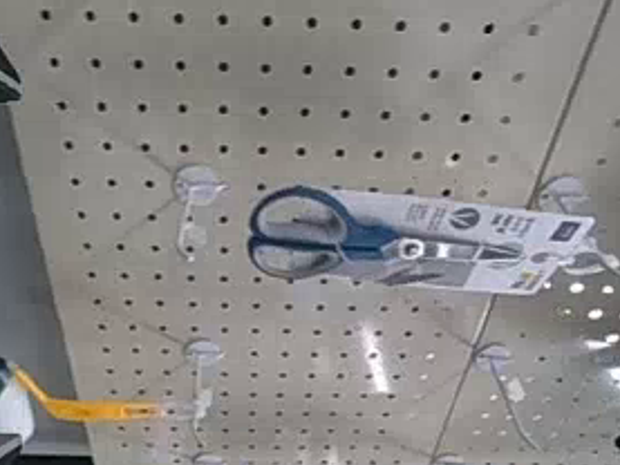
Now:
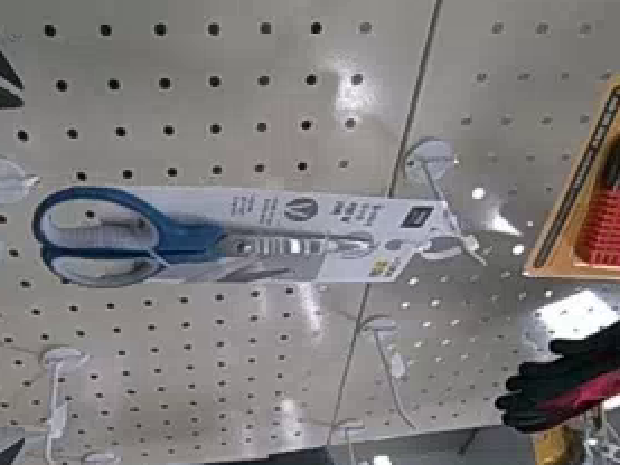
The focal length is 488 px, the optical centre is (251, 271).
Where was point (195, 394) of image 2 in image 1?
[310, 405]
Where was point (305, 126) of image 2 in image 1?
[454, 158]
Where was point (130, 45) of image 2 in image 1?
[324, 83]
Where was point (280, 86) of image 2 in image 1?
[439, 122]
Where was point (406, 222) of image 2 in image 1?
[555, 235]
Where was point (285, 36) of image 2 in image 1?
[449, 82]
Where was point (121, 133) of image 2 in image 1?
[301, 152]
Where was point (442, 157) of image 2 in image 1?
[574, 193]
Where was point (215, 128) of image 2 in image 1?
[379, 154]
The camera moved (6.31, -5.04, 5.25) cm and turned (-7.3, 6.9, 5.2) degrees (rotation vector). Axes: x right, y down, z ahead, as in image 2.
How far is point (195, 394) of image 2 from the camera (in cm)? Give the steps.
Match in image 1: (310, 405)
Lens distortion: small
Without the rotation = (310, 405) rotated by (7.3, -6.9, -5.2) degrees = (259, 336)
Parallax in x = 259 - 195 = 64 px
Pixels from centre = 259 - 251 = 8 px
Depth = (focal length * move right - pixels from centre * move ahead) / parallax = (488 * 6.31 - 8 * 5.25) / 64 = (3079.28 - 42) / 64 = 3037.28 / 64 = 47.5 cm
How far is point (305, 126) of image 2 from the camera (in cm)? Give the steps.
Match in image 1: (454, 158)
Lens distortion: small
Without the rotation = (454, 158) rotated by (7.3, -6.9, -5.2) degrees = (381, 81)
Parallax in x = 381 - 305 = 76 px
Pixels from centre = 381 - 251 = 130 px
Depth = (focal length * move right - pixels from centre * move ahead) / parallax = (488 * 6.31 - 130 * 5.25) / 76 = (3079.28 - 682.5) / 76 = 2396.78 / 76 = 31.5 cm
